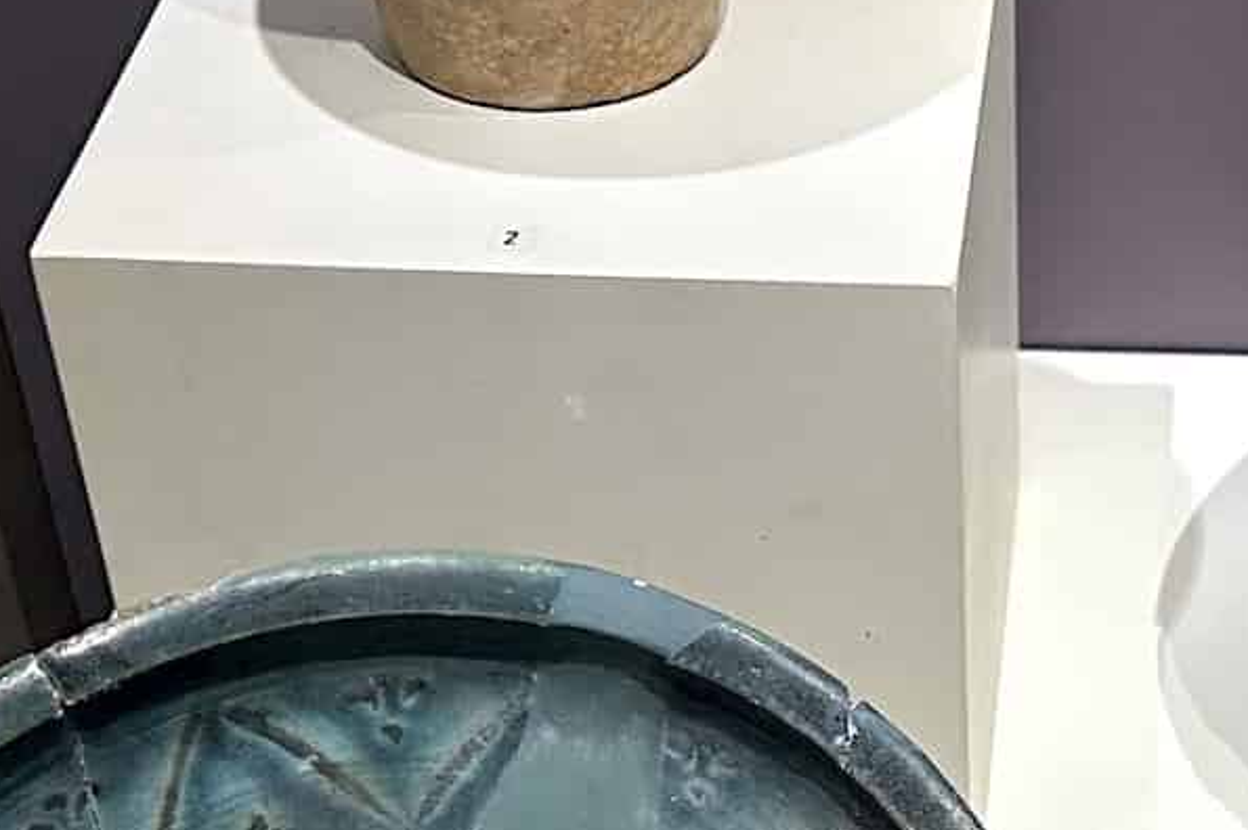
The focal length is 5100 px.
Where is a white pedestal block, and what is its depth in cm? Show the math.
Position in the image: (582, 284)
Opposite edges: (38, 250), (1018, 309)
Apparent size = √((1018 − 38)² + (309 − 250)²) = 982 px
Physical size ≈ 23.7 cm
Depth = focal length × physical size / apparent size = 5100 × 23.7 / 982 = 123.1 cm
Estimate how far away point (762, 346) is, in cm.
120.0
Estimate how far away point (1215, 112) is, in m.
1.438
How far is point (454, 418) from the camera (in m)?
1.224
